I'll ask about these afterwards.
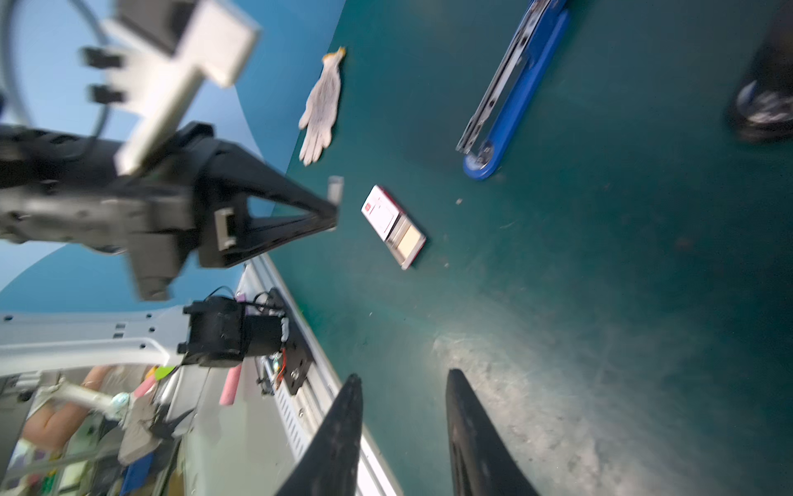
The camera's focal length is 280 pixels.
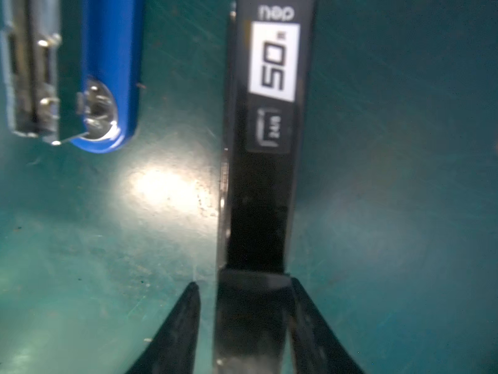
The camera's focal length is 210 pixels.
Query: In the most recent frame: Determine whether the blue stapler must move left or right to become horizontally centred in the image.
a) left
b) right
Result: b
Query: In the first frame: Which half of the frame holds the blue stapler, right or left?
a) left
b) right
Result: b
